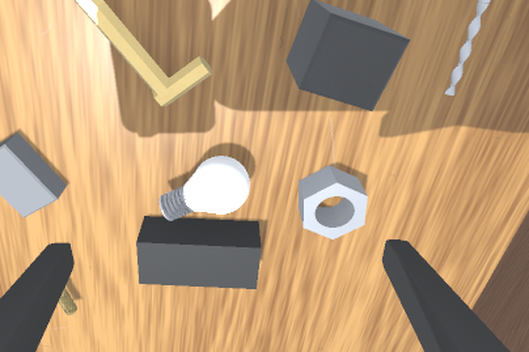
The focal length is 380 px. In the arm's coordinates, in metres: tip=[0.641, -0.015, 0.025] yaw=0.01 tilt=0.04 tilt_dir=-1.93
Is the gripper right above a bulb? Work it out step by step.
Bulb: pixel (208, 190)
Going straight down, the gripper lands at: (228, 143)
Gap right in the picture: about -0.008 m
Gap up in the picture: about -0.009 m
Picture right, in the arm's axes = (cos(yaw), sin(yaw)) = (cos(0.01), sin(0.01)) = (1.000, 0.010)
Picture up, in the arm's axes = (-sin(yaw), cos(yaw)) = (-0.010, 1.000)
Move = gap right * picture right + gap up * picture up = -0.008 * (1.000, 0.010) + (-0.009) * (-0.010, 1.000) = (-0.008, -0.009) m
Goal = tip + move = (0.641, -0.015) + (-0.008, -0.009) = (0.633, -0.024) m
Distance to move = sqrt((-0.008)^2 + (-0.009)^2) = 0.012 m
Lined up (within 0.02 m)? 0.012 < 0.02, so yes
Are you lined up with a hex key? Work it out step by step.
Hex key: pixel (128, 42)
Going straight down, the gripper lands at: (228, 143)
Gap right in the picture: about -0.036 m
Gap up in the picture: about 0.044 m
Picture right, in the arm's axes = (cos(yaw), sin(yaw)) = (cos(0.01), sin(0.01)) = (1.000, 0.010)
Picture up, in the arm's axes = (-sin(yaw), cos(yaw)) = (-0.010, 1.000)
Move = gap right * picture right + gap up * picture up = -0.036 * (1.000, 0.010) + 0.044 * (-0.010, 1.000) = (-0.036, 0.044) m
Goal = tip + move = (0.641, -0.015) + (-0.036, 0.044) = (0.605, 0.029) m
Distance to move = sqrt((-0.036)^2 + 0.044^2) = 0.057 m
Lined up (within 0.02 m)? 0.057 >= 0.02, so no
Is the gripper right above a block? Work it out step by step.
Block: pixel (199, 253)
Going straight down, the gripper lands at: (228, 143)
Gap right in the picture: about -0.013 m
Gap up in the picture: about -0.045 m
Picture right, in the arm's axes = (cos(yaw), sin(yaw)) = (cos(0.01), sin(0.01)) = (1.000, 0.010)
Picture up, in the arm's axes = (-sin(yaw), cos(yaw)) = (-0.010, 1.000)
Move = gap right * picture right + gap up * picture up = -0.013 * (1.000, 0.010) + (-0.045) * (-0.010, 1.000) = (-0.013, -0.045) m
Goal = tip + move = (0.641, -0.015) + (-0.013, -0.045) = (0.628, -0.060) m
Distance to move = sqrt((-0.013)^2 + (-0.045)^2) = 0.047 m
Lined up (within 0.02 m)? 0.047 >= 0.02, so no
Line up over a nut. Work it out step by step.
Nut: pixel (337, 213)
Going straight down, the gripper lands at: (228, 143)
Gap right in the picture: about 0.048 m
Gap up in the picture: about -0.033 m
Picture right, in the arm's axes = (cos(yaw), sin(yaw)) = (cos(0.01), sin(0.01)) = (1.000, 0.010)
Picture up, in the arm's axes = (-sin(yaw), cos(yaw)) = (-0.010, 1.000)
Move = gap right * picture right + gap up * picture up = 0.048 * (1.000, 0.010) + (-0.033) * (-0.010, 1.000) = (0.048, -0.033) m
Goal = tip + move = (0.641, -0.015) + (0.048, -0.033) = (0.689, -0.048) m
Distance to move = sqrt(0.048^2 + (-0.033)^2) = 0.058 m
Lined up to begin with (within 0.02 m)? 0.058 >= 0.02, so no
